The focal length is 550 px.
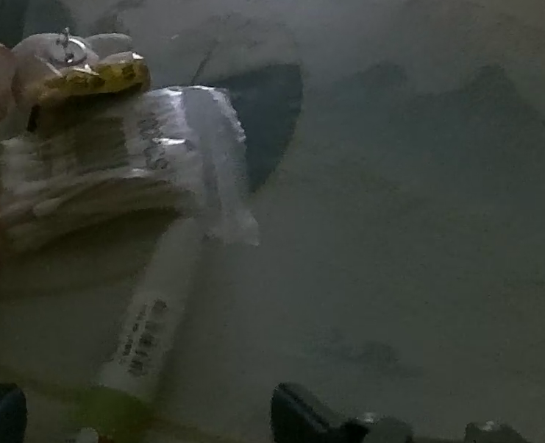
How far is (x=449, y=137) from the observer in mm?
246

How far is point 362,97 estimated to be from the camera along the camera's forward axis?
9.92 inches

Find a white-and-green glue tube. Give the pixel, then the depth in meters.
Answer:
[142, 330], 0.161 meters

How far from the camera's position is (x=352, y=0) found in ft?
0.98

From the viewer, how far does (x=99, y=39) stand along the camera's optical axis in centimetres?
22.5

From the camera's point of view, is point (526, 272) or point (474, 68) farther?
point (474, 68)

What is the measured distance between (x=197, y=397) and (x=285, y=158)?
10.4 cm

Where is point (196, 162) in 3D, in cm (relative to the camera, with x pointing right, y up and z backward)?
(-2.7, 2.1, -19.5)

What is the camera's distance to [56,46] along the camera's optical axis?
0.21 m

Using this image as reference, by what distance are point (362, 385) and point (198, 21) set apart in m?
0.20

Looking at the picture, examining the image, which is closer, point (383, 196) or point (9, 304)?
point (9, 304)

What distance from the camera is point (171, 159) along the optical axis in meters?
0.19

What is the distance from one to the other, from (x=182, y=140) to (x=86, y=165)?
0.04 metres

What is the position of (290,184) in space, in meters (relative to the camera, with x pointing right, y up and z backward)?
(0.007, 0.015, -0.218)

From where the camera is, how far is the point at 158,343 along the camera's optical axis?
16.2cm

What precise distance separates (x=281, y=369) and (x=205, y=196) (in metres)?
0.07

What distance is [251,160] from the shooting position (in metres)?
0.22

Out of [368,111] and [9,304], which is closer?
[9,304]
